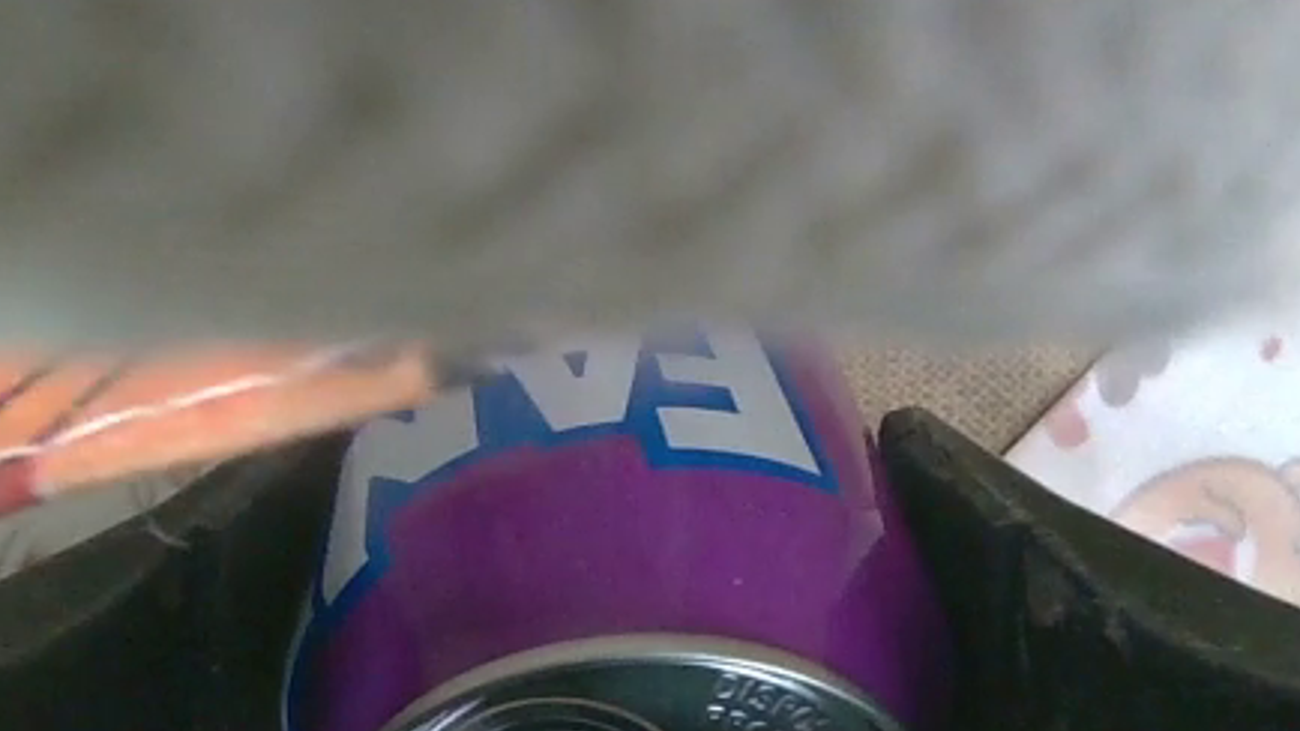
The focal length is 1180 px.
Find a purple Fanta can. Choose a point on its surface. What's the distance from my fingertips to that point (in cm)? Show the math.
Where the fingertips would meet: pixel (609, 431), depth ≈ 15.0 cm
Purple Fanta can: pixel (615, 681), depth ≈ 9.1 cm
Ahead = object depth - fingertip depth = 9.1 - 15.0 = -5.9 cm
Right of the fingertips ≈ 0.1 cm
Down from the fingertips ≈ 1.3 cm
Straight-line distance = √(ahead² + right² + down²) = √((-5.9)² + 0.1² + 1.3²) = 6.0 cm
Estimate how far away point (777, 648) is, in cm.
9.4
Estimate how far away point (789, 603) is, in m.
0.096
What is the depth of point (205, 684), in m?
0.102
